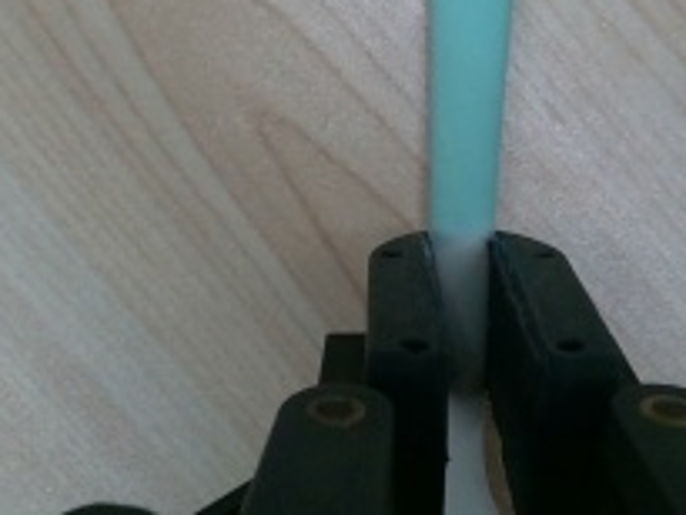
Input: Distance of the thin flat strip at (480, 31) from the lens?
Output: 9.1 cm
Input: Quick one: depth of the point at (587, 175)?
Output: 11.1 cm
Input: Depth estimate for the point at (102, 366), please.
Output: 12.2 cm
